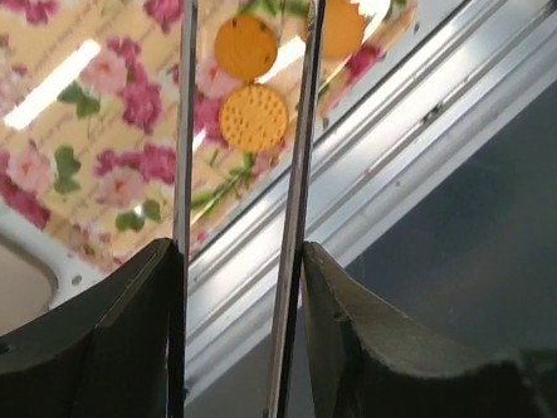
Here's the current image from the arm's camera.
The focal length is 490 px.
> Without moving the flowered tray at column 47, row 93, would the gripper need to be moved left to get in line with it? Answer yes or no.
yes
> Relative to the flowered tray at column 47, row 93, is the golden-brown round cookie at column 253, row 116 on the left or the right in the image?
right
